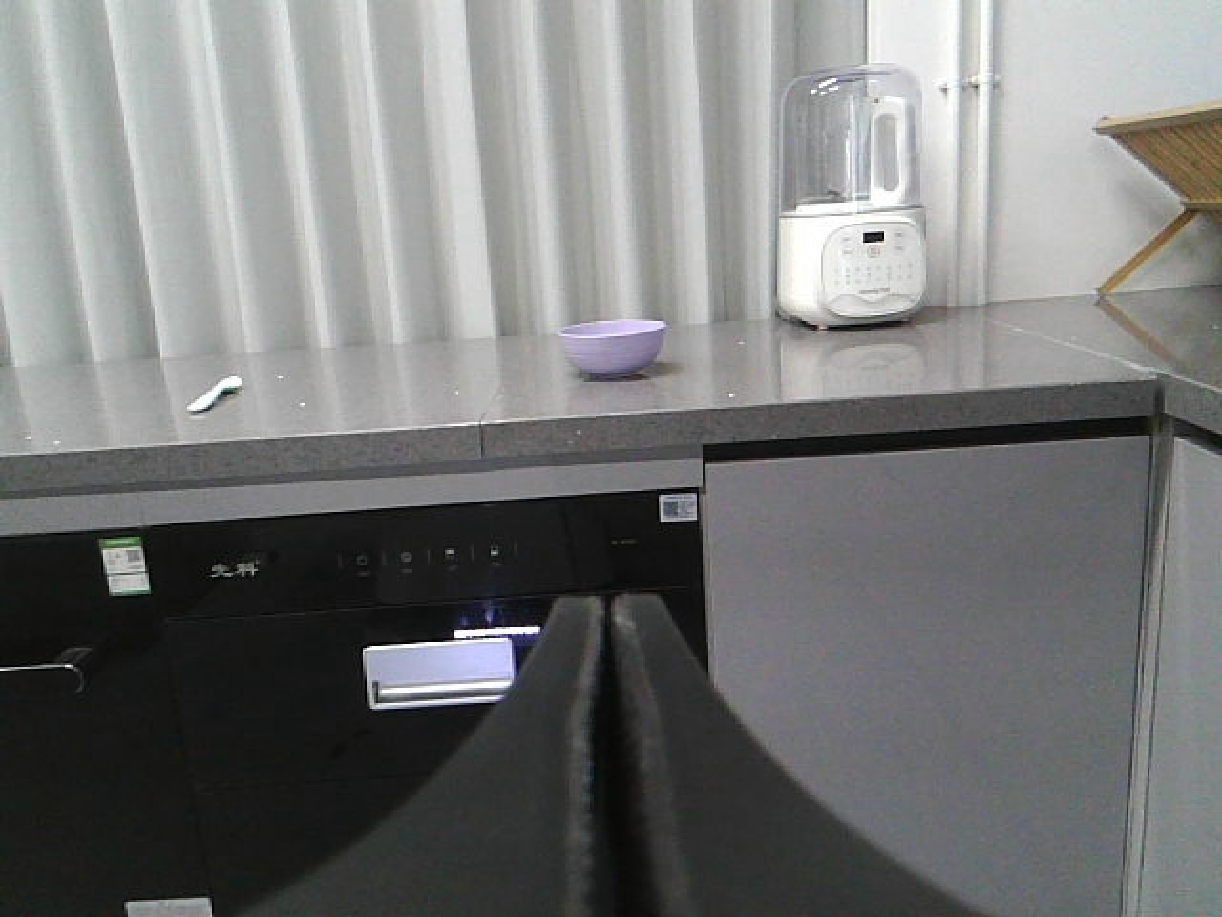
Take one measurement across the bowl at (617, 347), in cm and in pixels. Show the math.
Physical span ≈ 11.2 cm
Edges: (564, 347), (659, 347)
Span in pixels = 659 - 564 = 95 px
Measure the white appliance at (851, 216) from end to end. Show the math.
Physical span ≈ 35.8 cm
Edges: (851, 67), (851, 323)
Span in pixels = 323 - 67 = 256 px
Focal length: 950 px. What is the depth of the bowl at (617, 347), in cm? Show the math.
Distance = focal length * physical span / span in pixels = 950 * 11.2 / 95 = 112.0 cm
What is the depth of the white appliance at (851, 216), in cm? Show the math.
Distance = focal length * physical span / span in pixels = 950 * 35.8 / 256 = 132.9 cm
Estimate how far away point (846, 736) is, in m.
1.045
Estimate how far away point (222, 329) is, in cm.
161.3
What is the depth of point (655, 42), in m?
1.481
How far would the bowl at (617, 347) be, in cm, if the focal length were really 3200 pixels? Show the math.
Distance = focal length * physical span / span in pixels = 3200 * 11.2 / 95 = 377.3 cm
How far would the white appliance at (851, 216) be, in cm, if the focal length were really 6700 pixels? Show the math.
Distance = focal length * physical span / span in pixels = 6700 * 35.8 / 256 = 937.0 cm
